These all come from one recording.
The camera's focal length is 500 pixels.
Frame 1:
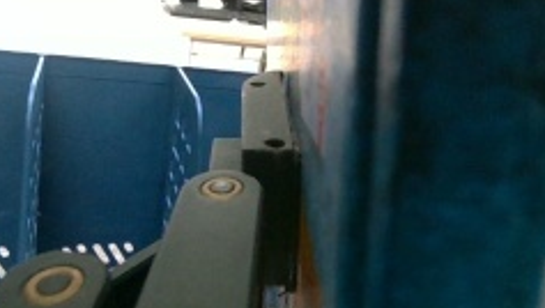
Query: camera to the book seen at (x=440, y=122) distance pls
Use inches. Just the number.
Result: 1.8
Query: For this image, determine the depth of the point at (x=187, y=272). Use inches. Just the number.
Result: 2.5
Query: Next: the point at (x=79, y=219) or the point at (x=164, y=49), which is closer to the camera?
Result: point at (x=79, y=219)
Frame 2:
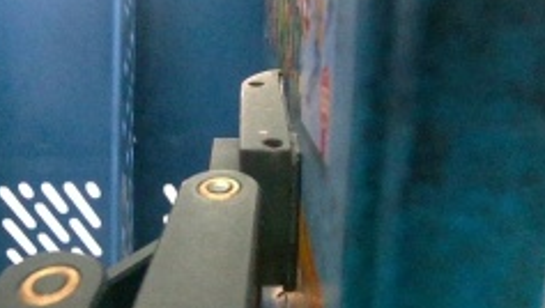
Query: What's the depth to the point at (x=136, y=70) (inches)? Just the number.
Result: 9.5
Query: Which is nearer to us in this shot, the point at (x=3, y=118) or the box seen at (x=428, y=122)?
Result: box seen at (x=428, y=122)
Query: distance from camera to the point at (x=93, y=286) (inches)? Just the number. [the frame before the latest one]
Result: 2.5
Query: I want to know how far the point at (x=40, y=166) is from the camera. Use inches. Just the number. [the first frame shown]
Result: 12.6
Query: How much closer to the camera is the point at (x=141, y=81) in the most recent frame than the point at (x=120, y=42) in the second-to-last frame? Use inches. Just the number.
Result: 56.5
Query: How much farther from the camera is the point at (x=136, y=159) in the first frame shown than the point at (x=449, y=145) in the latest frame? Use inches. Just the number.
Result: 11.7
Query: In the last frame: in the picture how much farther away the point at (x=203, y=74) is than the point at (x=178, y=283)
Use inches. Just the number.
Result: 7.4
